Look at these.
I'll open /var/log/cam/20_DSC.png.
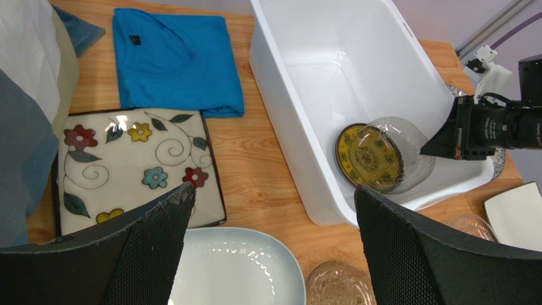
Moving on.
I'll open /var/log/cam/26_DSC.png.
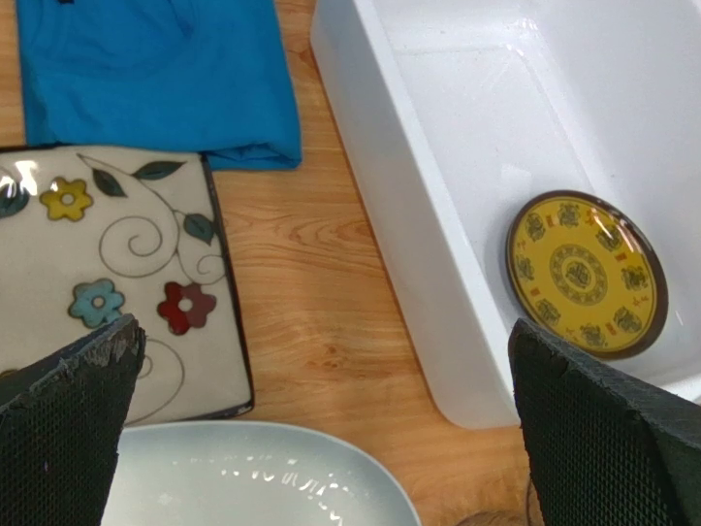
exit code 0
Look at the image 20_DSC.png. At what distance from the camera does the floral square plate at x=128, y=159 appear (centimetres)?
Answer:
about 41.9 centimetres
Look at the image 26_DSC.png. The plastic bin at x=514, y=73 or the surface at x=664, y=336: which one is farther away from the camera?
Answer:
the plastic bin at x=514, y=73
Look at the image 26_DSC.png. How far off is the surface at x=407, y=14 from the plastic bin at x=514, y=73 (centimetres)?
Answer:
about 12.6 centimetres
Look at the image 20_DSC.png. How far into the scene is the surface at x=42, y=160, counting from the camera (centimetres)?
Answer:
about 32.1 centimetres
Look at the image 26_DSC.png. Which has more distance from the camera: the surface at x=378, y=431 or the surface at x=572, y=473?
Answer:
the surface at x=378, y=431
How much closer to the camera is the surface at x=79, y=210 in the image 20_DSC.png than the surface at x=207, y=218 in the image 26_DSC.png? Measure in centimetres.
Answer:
9.5 centimetres
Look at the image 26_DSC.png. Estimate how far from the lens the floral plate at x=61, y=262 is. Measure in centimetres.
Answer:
about 42.5 centimetres
